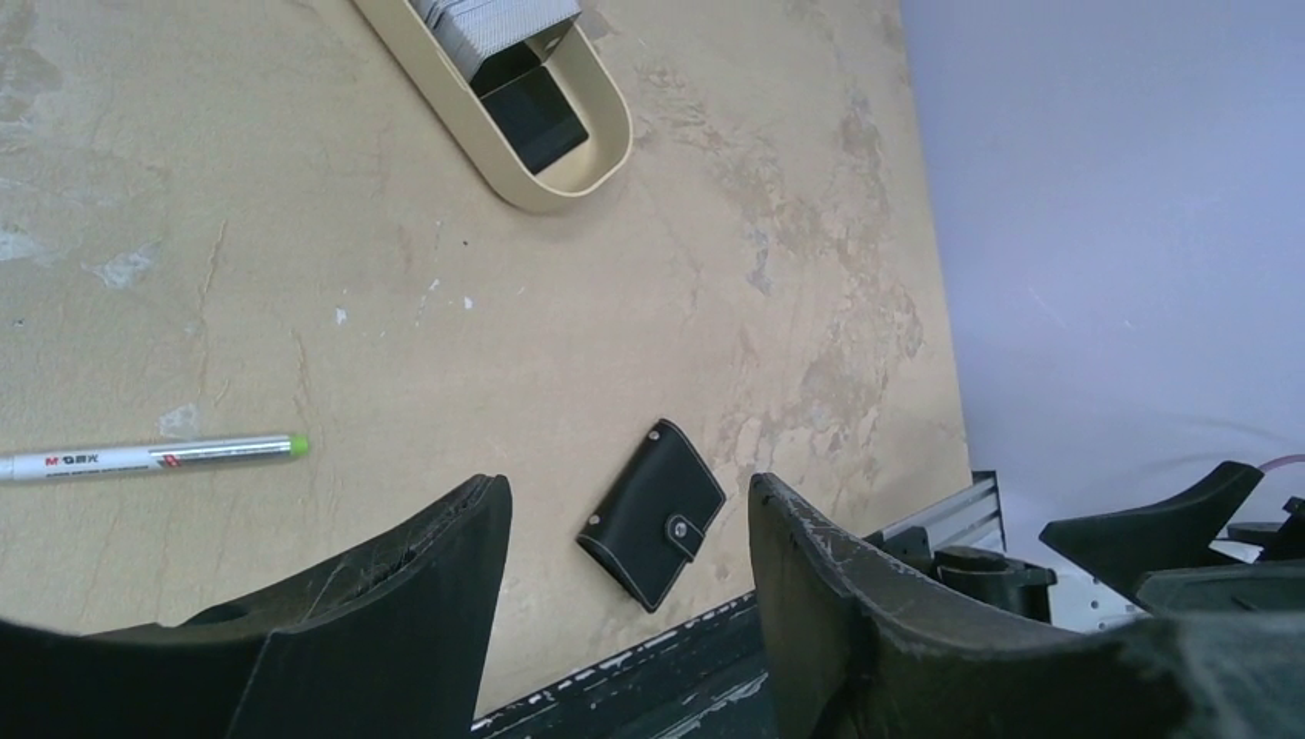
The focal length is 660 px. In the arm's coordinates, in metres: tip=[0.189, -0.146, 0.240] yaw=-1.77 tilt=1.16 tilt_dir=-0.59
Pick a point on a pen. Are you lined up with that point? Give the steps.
Pen: at (116, 461)
Where the gripper would land if lowered vertically: (328, 491)
Error right in the image ≈ -0.083 m
Error up in the image ≈ 0.012 m
Image right, in the arm's axes = (cos(yaw), sin(yaw)) = (cos(-1.77), sin(-1.77)) = (-0.198, -0.980)
Image up, in the arm's axes = (-sin(yaw), cos(yaw)) = (0.980, -0.198)
Move = error right × image right + error up × image up = -0.083 × (-0.198, -0.980) + 0.012 × (0.980, -0.198) = (0.028, 0.079) m
New position = tip + move = (0.189, -0.146) + (0.028, 0.079) = (0.217, -0.067) m
Distance to move = √(0.028² + 0.079²) = 0.084 m
Lined up (within 0.02 m)? 0.084 ≥ 0.02, so no
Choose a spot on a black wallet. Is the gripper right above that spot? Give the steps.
Black wallet: at (645, 530)
Where the gripper would land if lowered vertically: (328, 491)
Error right in the image ≈ 0.187 m
Error up in the image ≈ -0.022 m
Image right, in the arm's axes = (cos(yaw), sin(yaw)) = (cos(-1.77), sin(-1.77)) = (-0.198, -0.980)
Image up, in the arm's axes = (-sin(yaw), cos(yaw)) = (0.980, -0.198)
Move = error right × image right + error up × image up = 0.187 × (-0.198, -0.980) + (-0.022) × (0.980, -0.198) = (-0.059, -0.179) m
New position = tip + move = (0.189, -0.146) + (-0.059, -0.179) = (0.130, -0.325) m
Distance to move = √((-0.059)² + (-0.179)²) = 0.188 m
Lined up (within 0.02 m)? 0.188 ≥ 0.02, so no
